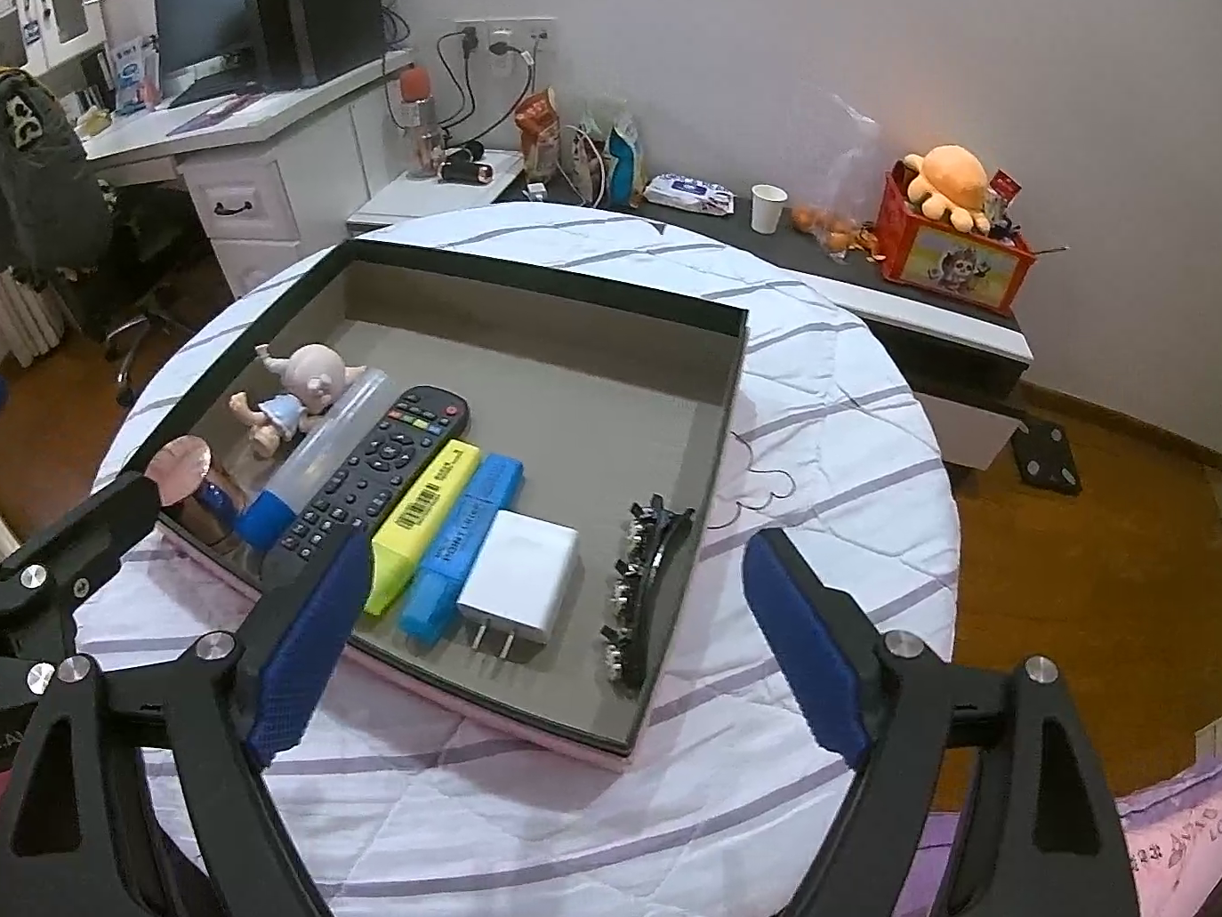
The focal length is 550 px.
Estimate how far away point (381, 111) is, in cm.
111.1
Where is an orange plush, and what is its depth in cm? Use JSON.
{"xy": [947, 184], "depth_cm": 79.5}
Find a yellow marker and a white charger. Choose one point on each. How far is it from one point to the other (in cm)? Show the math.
Yellow marker: pixel (398, 545), depth ~ 24.3 cm
White charger: pixel (527, 558), depth ~ 23.2 cm
Offset across the image ~ 6.1 cm
Depth offset = 24.3 - 23.2 = 1.1 cm
Total distance = sqrt(offset across the image**2 + depth offset**2) = sqrt(6.1**2 + 1.1**2) = 6.2 cm
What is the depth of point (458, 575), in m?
0.234
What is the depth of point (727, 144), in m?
1.090
